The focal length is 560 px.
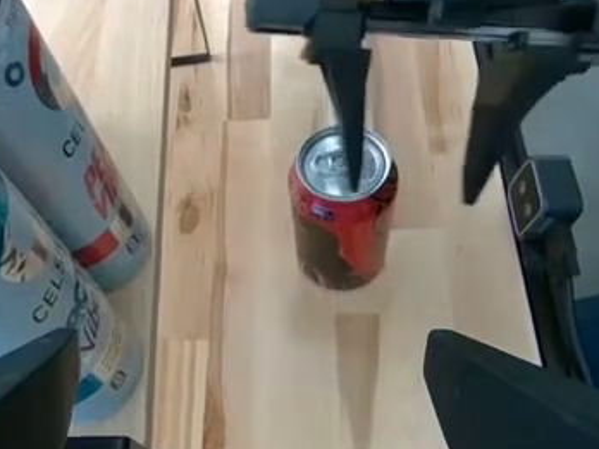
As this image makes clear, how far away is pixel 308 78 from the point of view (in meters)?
0.537

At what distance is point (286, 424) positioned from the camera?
1.242 feet

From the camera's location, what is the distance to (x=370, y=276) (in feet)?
1.366

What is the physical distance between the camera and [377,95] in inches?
20.54

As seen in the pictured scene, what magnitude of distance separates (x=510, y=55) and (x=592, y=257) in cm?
119.2

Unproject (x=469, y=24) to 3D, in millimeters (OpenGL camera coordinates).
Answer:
(74, 89, -270)

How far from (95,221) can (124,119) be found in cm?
12.0

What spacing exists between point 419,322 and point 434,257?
0.055 meters

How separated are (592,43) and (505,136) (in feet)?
0.166

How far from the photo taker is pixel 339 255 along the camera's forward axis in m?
0.369

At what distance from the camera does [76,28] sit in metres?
0.378

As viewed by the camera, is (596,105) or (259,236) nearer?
(259,236)

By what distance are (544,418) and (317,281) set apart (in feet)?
1.137

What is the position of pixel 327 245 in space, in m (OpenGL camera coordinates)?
(0.016, -0.013, -0.357)

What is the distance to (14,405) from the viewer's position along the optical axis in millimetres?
71

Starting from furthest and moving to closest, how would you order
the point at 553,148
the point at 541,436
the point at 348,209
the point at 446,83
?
the point at 553,148 > the point at 446,83 > the point at 348,209 > the point at 541,436

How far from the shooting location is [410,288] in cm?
42.7

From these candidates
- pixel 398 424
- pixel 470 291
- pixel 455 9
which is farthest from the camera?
pixel 470 291

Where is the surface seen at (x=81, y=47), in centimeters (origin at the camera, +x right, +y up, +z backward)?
(-14.8, 12.1, -36.7)

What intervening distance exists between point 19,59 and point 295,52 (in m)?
0.415

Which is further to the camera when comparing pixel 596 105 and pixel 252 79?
pixel 596 105

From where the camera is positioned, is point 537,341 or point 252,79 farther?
point 252,79

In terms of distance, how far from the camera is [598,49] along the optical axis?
0.269 meters
